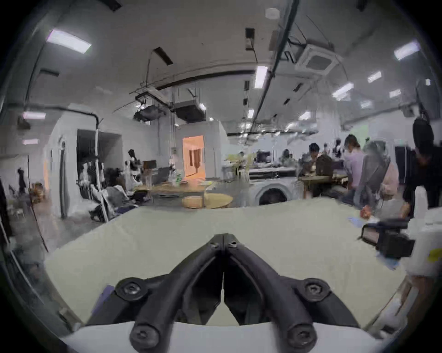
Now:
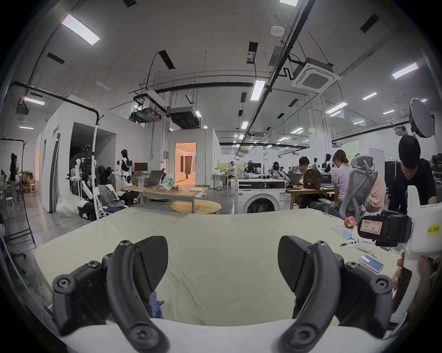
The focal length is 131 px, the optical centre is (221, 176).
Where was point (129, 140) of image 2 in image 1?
[135, 139]
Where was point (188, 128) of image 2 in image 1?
[193, 122]
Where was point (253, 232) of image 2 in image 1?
[265, 226]
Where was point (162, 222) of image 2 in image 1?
[171, 220]
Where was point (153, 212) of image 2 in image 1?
[163, 210]
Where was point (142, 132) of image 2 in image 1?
[148, 130]
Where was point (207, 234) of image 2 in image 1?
[218, 231]
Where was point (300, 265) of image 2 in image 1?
on the gripper
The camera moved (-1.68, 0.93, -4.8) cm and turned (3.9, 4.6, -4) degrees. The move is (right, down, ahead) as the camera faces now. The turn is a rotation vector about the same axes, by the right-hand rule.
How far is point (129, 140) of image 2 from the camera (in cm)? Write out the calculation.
Same point in image 1: (135, 139)
Lens distortion: too large to triangulate
Depth by eye ~ 431.8 cm
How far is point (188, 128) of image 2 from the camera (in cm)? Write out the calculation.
Same point in image 1: (193, 122)
Lens distortion: too large to triangulate
Depth by eye ~ 629.5 cm
